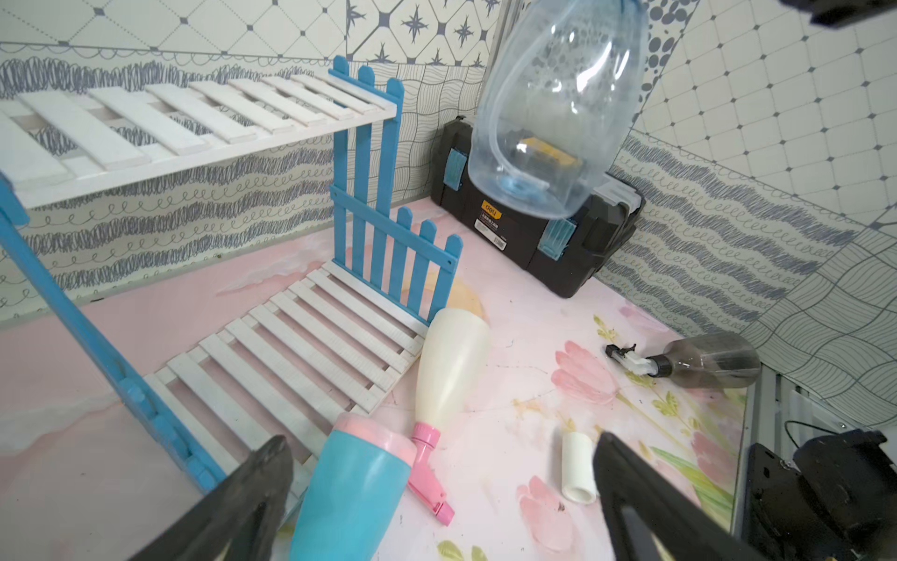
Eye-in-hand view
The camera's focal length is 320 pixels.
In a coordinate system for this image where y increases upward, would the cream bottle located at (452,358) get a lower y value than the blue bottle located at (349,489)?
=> no
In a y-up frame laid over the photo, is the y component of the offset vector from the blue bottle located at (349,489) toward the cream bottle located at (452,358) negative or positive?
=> positive
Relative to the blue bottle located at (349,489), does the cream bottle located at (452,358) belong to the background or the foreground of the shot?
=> the background
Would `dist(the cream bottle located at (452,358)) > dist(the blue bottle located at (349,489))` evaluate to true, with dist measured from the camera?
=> yes
